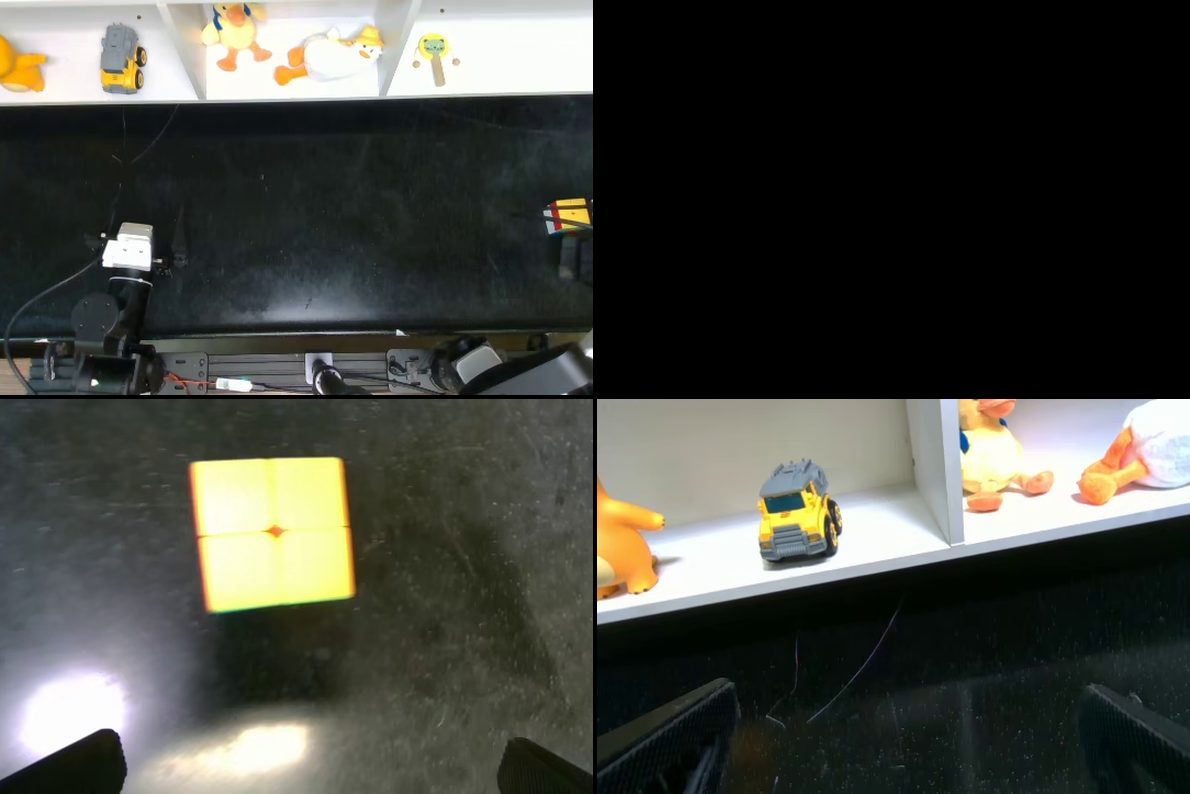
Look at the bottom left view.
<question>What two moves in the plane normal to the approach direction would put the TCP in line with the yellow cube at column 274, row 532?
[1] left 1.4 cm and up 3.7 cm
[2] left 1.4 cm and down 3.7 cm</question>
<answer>1</answer>
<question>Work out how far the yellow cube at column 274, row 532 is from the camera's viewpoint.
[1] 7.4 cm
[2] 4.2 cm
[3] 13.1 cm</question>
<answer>3</answer>
